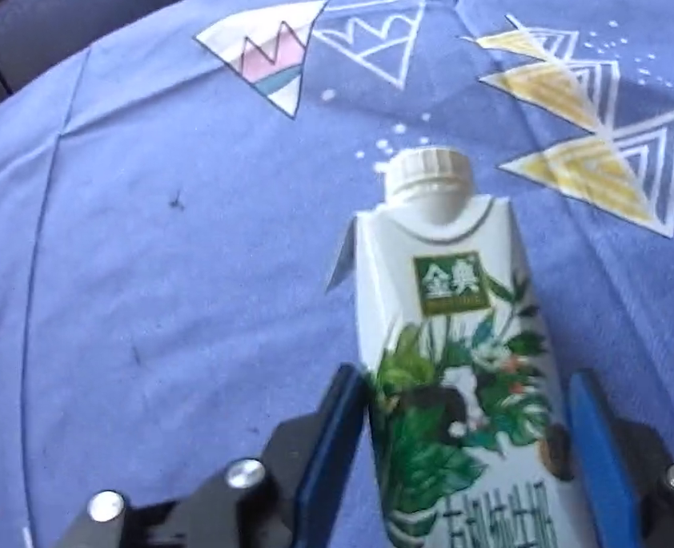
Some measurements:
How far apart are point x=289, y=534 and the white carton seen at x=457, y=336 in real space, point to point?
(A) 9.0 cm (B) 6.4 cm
B
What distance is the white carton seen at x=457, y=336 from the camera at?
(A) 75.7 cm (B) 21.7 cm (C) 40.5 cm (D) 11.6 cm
D
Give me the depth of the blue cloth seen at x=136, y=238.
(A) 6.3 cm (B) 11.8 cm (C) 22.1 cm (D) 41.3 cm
C
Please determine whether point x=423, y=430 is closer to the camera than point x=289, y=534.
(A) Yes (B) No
B
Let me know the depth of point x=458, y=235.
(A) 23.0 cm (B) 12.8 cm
B
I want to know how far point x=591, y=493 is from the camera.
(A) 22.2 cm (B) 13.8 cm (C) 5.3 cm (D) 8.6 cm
D
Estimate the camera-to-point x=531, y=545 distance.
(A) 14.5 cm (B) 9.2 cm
B
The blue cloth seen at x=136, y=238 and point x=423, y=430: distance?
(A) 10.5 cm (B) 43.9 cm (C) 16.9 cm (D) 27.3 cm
C
